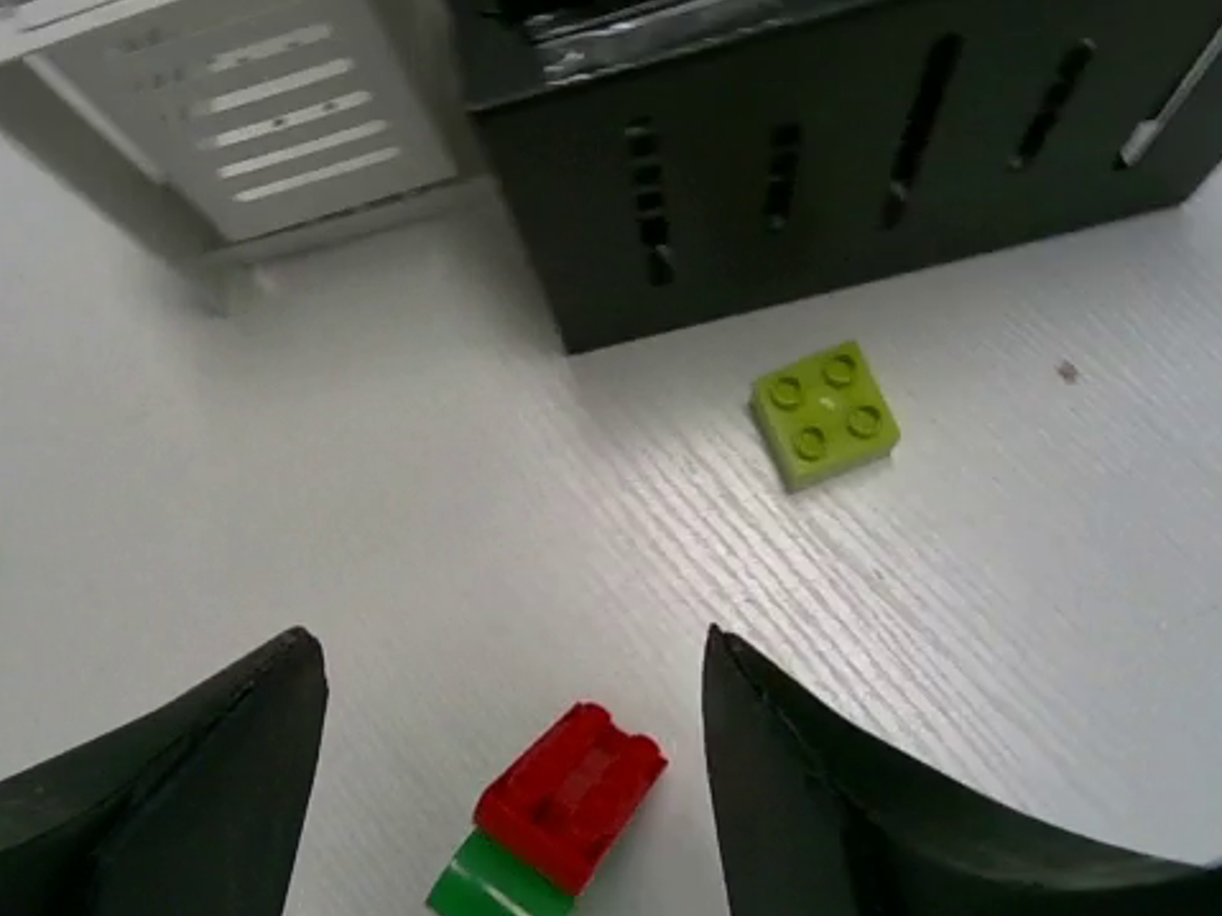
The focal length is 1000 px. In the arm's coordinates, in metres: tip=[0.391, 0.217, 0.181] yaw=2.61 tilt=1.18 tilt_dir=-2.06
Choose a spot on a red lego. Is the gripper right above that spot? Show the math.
Red lego: at (562, 807)
Where the gripper would land: (571, 742)
Gap right in the picture ≈ -0.001 m
Gap up in the picture ≈ -0.018 m
Picture right, in the arm's axes = (cos(yaw), sin(yaw)) = (cos(2.61), sin(2.61)) = (-0.862, 0.507)
Picture up, in the arm's axes = (-sin(yaw), cos(yaw)) = (-0.507, -0.862)
Move = gap right × picture right + gap up × picture up = -0.001 × (-0.862, 0.507) + (-0.018) × (-0.507, -0.862) = (0.010, 0.015) m
Target = tip + move = (0.391, 0.217) + (0.010, 0.015) = (0.401, 0.232) m
Length of the move = √(0.010² + 0.015²) = 0.018 m
Lined up (within 0.02 m)? 0.018 < 0.02, so yes
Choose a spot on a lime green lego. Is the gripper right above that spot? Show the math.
Lime green lego: at (822, 414)
Where the gripper would land: (571, 742)
Gap right in the picture ≈ 0.077 m
Gap up in the picture ≈ 0.101 m
Picture right, in the arm's axes = (cos(yaw), sin(yaw)) = (cos(2.61), sin(2.61)) = (-0.862, 0.507)
Picture up, in the arm's axes = (-sin(yaw), cos(yaw)) = (-0.507, -0.862)
Move = gap right × picture right + gap up × picture up = 0.077 × (-0.862, 0.507) + 0.101 × (-0.507, -0.862) = (-0.118, -0.048) m
Target = tip + move = (0.391, 0.217) + (-0.118, -0.048) = (0.273, 0.169) m
Length of the move = √((-0.118)² + (-0.048)²) = 0.127 m
Lined up (within 0.02 m)? 0.127 ≥ 0.02, so no
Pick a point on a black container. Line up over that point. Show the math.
Black container: at (697, 93)
Where the gripper would land: (571, 742)
Gap right in the picture ≈ 0.033 m
Gap up in the picture ≈ 0.129 m
Picture right, in the arm's axes = (cos(yaw), sin(yaw)) = (cos(2.61), sin(2.61)) = (-0.862, 0.507)
Picture up, in the arm's axes = (-sin(yaw), cos(yaw)) = (-0.507, -0.862)
Move = gap right × picture right + gap up × picture up = 0.033 × (-0.862, 0.507) + 0.129 × (-0.507, -0.862) = (-0.094, -0.094) m
Target = tip + move = (0.391, 0.217) + (-0.094, -0.094) = (0.297, 0.123) m
Length of the move = √((-0.094)² + (-0.094)²) = 0.133 m
Already lined up (within 0.02 m)? 0.133 ≥ 0.02, so no
